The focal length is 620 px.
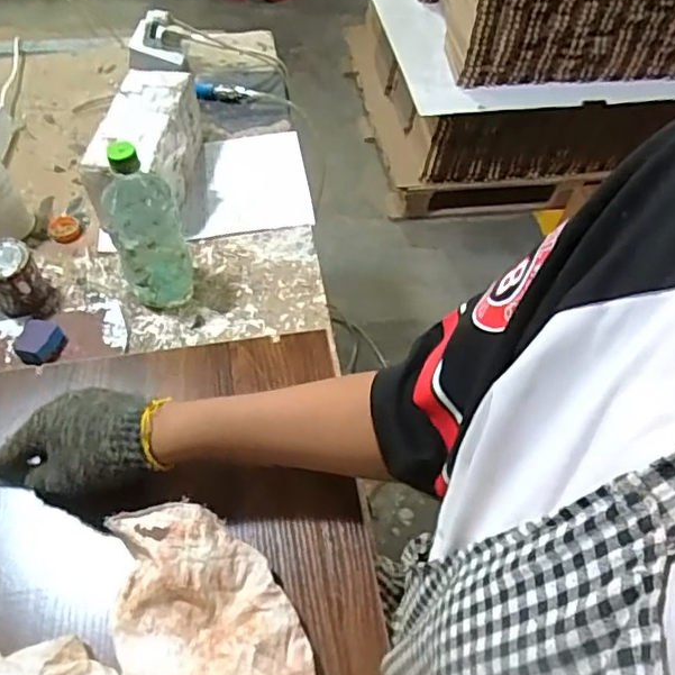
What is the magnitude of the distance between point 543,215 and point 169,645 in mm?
2125

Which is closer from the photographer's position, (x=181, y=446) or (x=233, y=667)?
(x=233, y=667)

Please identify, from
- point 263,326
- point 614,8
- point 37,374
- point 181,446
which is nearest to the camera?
point 181,446

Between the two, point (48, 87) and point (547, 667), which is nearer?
point (547, 667)

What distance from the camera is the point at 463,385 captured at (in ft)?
1.23

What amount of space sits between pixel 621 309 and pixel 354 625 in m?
0.31

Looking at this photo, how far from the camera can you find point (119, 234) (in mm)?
679

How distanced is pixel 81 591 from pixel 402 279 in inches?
61.40

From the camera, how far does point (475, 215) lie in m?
2.14

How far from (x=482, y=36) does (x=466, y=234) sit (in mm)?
586

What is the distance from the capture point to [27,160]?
0.97 m

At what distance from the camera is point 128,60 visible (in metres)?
1.07

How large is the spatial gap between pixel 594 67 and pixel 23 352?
70.71 inches

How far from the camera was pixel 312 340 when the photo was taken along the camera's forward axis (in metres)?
0.59

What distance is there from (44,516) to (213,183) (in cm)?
56.6

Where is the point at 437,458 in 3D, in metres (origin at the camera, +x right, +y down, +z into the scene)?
(0.065, 0.079, 0.411)

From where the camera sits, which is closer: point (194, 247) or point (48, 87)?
point (194, 247)

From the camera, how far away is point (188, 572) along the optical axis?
411mm

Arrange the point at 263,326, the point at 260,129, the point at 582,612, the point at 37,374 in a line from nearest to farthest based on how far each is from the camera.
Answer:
1. the point at 582,612
2. the point at 37,374
3. the point at 263,326
4. the point at 260,129

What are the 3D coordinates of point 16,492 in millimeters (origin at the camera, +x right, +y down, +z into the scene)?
(-261, 126, 489)

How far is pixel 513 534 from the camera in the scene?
0.26 metres

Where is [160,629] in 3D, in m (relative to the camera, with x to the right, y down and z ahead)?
(-0.117, 0.192, 0.400)

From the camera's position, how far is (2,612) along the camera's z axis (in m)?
0.45
